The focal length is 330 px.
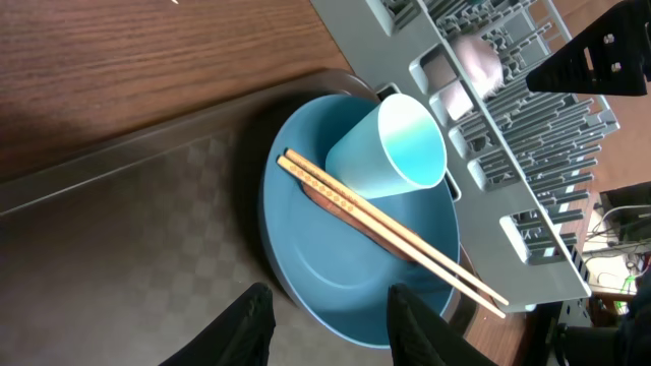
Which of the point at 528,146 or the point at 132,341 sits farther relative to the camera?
the point at 528,146

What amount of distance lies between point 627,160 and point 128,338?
0.96m

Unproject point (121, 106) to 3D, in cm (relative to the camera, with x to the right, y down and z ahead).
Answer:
(-14.2, -5.3, 22.5)

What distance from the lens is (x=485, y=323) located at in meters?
0.38

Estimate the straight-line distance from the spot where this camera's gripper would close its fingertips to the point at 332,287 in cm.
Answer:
18.3

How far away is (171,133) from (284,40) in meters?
0.16

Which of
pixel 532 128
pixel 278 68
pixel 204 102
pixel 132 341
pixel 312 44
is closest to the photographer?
pixel 132 341

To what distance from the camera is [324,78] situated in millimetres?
332

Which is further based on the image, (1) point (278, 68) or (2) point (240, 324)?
(1) point (278, 68)

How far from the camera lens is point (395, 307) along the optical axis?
3.38 inches

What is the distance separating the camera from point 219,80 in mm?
275

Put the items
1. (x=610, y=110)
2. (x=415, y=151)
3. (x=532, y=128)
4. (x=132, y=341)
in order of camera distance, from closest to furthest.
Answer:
(x=132, y=341), (x=415, y=151), (x=532, y=128), (x=610, y=110)

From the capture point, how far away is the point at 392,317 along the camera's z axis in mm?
89

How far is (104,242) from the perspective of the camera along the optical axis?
0.19 metres

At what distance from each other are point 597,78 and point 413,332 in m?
0.28

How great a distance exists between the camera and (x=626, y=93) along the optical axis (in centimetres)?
23.7

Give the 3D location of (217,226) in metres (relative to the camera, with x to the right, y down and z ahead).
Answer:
(-0.079, 0.030, 0.235)

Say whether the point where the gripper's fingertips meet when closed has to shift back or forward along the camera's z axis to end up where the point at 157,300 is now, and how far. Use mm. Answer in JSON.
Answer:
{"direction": "forward", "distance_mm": 105}

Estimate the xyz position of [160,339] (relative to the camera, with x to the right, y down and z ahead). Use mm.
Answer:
(-100, 93, 195)

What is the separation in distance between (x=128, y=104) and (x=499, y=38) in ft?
2.10

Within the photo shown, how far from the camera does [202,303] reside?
0.21 m

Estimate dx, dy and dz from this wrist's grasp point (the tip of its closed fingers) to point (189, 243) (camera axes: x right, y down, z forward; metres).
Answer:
(-0.092, 0.007, 0.126)

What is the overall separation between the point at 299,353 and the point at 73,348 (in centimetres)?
13.8

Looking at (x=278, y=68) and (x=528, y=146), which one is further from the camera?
(x=528, y=146)

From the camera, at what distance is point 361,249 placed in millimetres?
299

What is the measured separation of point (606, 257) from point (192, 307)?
3.64 m

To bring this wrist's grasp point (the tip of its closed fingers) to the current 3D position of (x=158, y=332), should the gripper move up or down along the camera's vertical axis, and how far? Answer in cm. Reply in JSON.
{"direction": "down", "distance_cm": 5.6}
